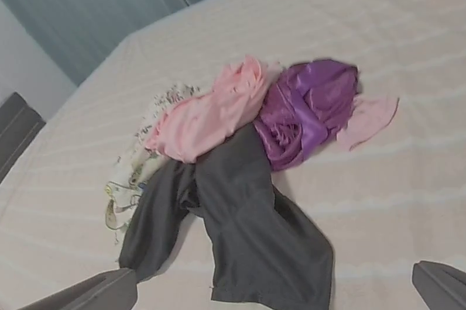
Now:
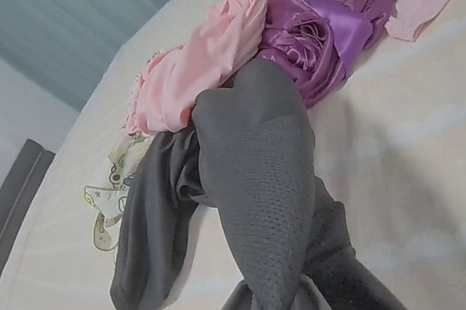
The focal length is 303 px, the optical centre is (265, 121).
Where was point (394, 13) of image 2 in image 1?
[345, 127]
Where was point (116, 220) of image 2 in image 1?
[126, 209]
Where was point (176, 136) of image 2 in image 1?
[186, 166]
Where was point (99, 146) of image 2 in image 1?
[102, 134]
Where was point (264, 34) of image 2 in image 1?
[260, 111]
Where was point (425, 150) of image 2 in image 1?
[329, 221]
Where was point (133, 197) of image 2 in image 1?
[146, 199]
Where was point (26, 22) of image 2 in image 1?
out of view
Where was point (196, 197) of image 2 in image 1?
[191, 209]
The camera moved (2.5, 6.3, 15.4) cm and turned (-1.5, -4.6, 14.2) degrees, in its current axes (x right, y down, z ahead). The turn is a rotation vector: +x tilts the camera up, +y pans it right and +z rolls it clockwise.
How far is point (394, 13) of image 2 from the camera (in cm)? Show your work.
Match in image 1: (345, 127)
Lens distortion: too large to triangulate
Depth by eye ≈ 25.2 cm
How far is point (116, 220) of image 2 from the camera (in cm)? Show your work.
Match in image 1: (126, 209)
Lens distortion: too large to triangulate
Depth by eye ≈ 33.4 cm
